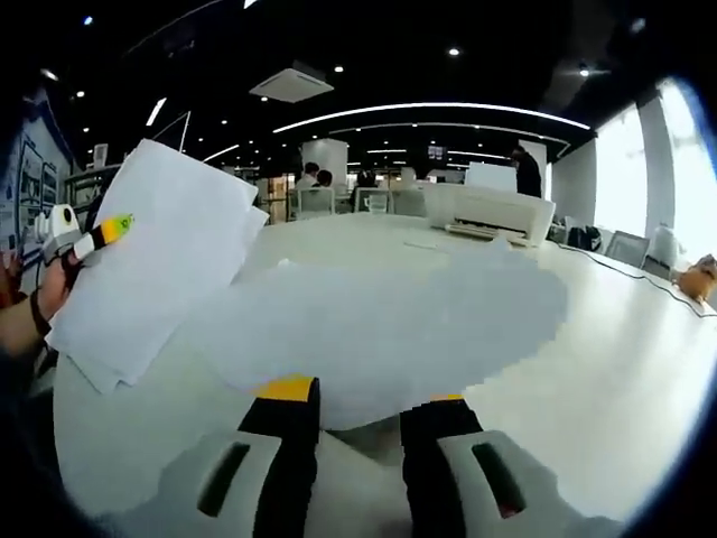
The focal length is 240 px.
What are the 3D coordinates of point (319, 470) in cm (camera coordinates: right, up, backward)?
(-1.6, -8.2, -7.2)

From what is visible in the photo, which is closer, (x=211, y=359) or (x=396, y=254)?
(x=211, y=359)

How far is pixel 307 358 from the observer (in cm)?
14.2

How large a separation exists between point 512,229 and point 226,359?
30.69 inches

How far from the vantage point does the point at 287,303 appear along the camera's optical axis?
21.5cm

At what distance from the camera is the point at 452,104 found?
3.103 meters

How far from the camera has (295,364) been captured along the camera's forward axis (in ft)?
0.441

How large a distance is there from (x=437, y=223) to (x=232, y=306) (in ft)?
2.240

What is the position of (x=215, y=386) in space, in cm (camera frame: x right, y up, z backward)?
(-8.4, -6.7, -10.9)

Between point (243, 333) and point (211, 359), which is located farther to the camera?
point (243, 333)

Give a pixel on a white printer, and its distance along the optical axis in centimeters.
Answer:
(487, 207), 62.9 centimeters

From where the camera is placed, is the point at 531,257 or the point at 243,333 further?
the point at 531,257

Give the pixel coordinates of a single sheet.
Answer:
[392,325]

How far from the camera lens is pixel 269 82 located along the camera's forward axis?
2230mm

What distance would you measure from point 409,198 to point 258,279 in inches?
87.96

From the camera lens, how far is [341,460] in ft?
0.252

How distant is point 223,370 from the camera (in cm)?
12.2

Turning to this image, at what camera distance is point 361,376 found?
0.417ft

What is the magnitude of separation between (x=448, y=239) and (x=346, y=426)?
0.555m
